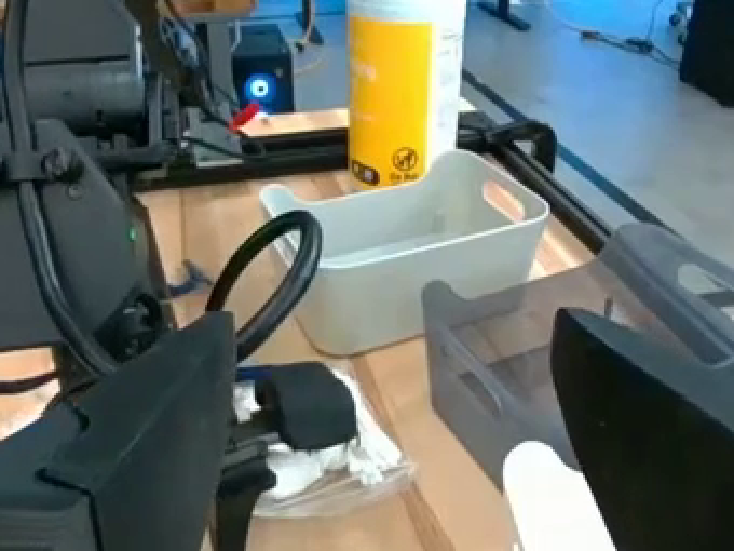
**Question:** Tell me how far into the scene the spot at pixel <707, 340> sits, measured from the camera.
**Answer:** Looks like 47.9 centimetres.

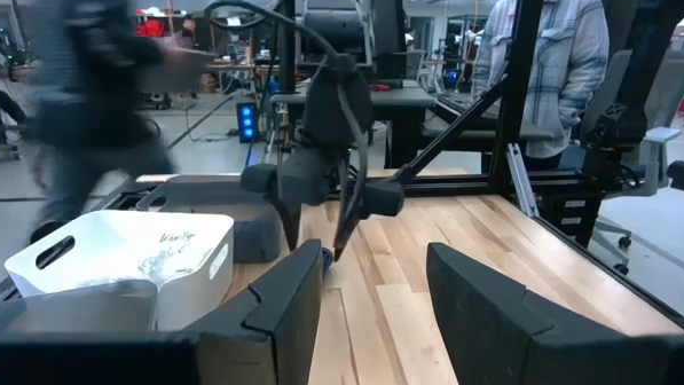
**Question:** Tell me how far into the scene the spot at pixel <410, 209> sits, measured from the camera.
**Answer:** Looks like 68.5 centimetres.

